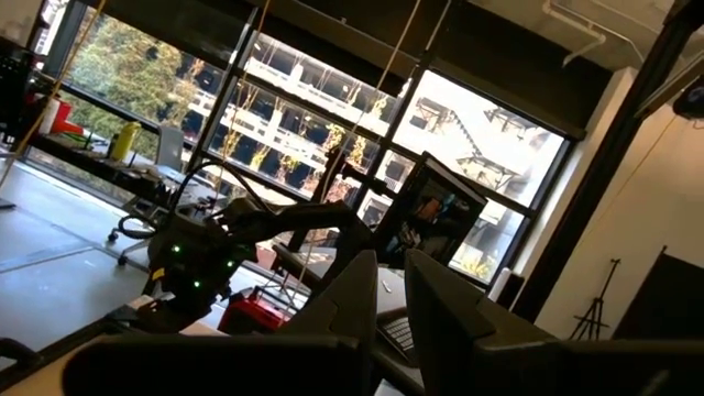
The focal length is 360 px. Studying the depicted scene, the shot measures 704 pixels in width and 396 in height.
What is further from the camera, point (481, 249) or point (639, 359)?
point (481, 249)

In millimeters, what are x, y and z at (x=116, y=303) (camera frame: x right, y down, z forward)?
(-1451, 615, 2140)

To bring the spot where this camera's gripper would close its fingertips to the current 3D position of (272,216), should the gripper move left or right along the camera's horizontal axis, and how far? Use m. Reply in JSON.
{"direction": "left", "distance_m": 0.141}

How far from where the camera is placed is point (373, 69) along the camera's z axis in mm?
3375

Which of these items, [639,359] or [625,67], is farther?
[625,67]

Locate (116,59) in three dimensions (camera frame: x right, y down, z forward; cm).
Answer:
(-230.7, -136.7, 339.9)

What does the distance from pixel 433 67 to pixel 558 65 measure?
1.143m

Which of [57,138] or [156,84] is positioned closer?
[57,138]

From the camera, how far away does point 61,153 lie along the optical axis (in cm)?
180.8

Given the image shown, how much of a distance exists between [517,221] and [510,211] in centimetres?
12.0

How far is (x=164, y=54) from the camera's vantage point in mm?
3390

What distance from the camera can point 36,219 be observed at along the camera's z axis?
258.3cm

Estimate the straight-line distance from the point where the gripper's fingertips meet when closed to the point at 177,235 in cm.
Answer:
47.7

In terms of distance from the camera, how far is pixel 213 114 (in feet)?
11.284

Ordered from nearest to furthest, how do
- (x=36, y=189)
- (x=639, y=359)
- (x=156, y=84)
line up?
(x=639, y=359) < (x=36, y=189) < (x=156, y=84)

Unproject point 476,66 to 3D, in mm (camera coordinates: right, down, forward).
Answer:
(1121, -1246, 3270)

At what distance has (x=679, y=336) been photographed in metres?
2.218

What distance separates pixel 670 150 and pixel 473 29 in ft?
6.580

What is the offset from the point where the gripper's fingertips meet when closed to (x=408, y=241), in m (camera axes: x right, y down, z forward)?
(0.157, 0.105, 1.006)

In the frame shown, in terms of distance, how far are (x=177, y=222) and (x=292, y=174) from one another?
3025mm

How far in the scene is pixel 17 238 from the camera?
2285mm

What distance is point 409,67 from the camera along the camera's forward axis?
3.333 meters

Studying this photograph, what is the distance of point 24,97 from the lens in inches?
71.43

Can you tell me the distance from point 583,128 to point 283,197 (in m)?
2.928

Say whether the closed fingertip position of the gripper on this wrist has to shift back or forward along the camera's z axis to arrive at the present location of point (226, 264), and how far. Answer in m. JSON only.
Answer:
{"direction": "forward", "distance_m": 0.441}

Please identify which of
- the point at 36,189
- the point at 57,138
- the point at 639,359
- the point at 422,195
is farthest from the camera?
the point at 36,189

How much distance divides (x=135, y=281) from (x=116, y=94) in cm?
202.9
